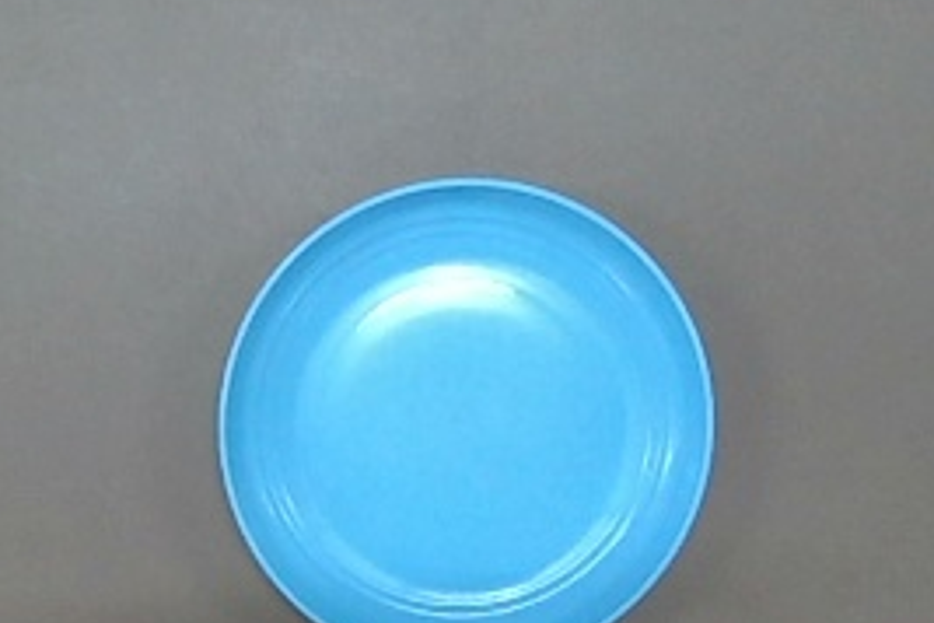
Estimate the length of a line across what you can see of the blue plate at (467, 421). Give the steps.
Actual size: about 19.8 cm
Opposite edges: (218, 425), (715, 425)
Apparent size = 715 - 218 = 497 px
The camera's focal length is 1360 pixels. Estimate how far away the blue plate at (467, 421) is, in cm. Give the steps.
Depth = focal length * actual size / apparent size = 1360 * 19.8 / 497 = 54.2 cm
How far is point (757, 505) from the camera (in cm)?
57.0
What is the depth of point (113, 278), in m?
0.556
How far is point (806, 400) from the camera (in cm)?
56.5
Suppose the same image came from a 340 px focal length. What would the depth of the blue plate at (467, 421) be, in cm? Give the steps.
Depth = focal length * actual size / apparent size = 340 * 19.8 / 497 = 13.5 cm
